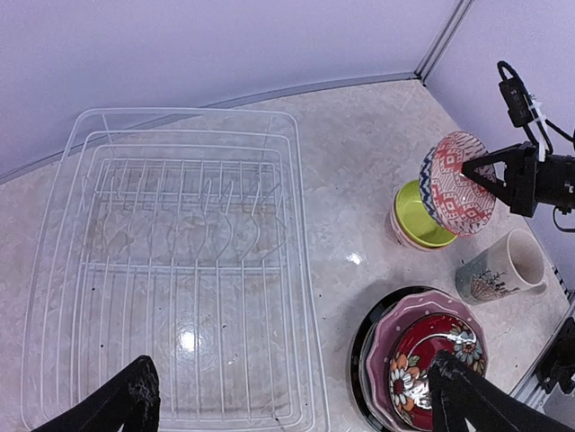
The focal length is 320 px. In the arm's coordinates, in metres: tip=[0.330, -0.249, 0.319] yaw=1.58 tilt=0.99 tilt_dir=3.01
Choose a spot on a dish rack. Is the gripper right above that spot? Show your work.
Dish rack: pixel (171, 260)
Spot straight below the gripper: (240, 379)
Gap right in the picture ≈ -0.100 m
Gap up in the picture ≈ 0.152 m
Picture right, in the arm's axes = (cos(yaw), sin(yaw)) = (cos(1.58), sin(1.58)) = (-0.009, 1.000)
Picture up, in the arm's axes = (-sin(yaw), cos(yaw)) = (-1.000, -0.009)
Move = gap right * picture right + gap up * picture up = -0.100 * (-0.009, 1.000) + 0.152 * (-1.000, -0.009) = (-0.151, -0.101) m
New position = tip + move = (0.330, -0.249) + (-0.151, -0.101) = (0.179, -0.350) m
Distance to move = sqrt((-0.151)^2 + (-0.101)^2) = 0.182 m
Lined up (within 0.02 m)? 0.182 >= 0.02, so no
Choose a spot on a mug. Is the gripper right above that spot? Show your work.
Mug: pixel (509, 267)
Spot straight below the gripper: (240, 379)
Gap right in the picture ≈ 0.347 m
Gap up in the picture ≈ 0.110 m
Picture right, in the arm's axes = (cos(yaw), sin(yaw)) = (cos(1.58), sin(1.58)) = (-0.009, 1.000)
Picture up, in the arm's axes = (-sin(yaw), cos(yaw)) = (-1.000, -0.009)
Move = gap right * picture right + gap up * picture up = 0.347 * (-0.009, 1.000) + 0.110 * (-1.000, -0.009) = (-0.113, 0.346) m
New position = tip + move = (0.330, -0.249) + (-0.113, 0.346) = (0.217, 0.097) m
Distance to move = sqrt((-0.113)^2 + 0.346^2) = 0.364 m
Lined up (within 0.02 m)? 0.364 >= 0.02, so no
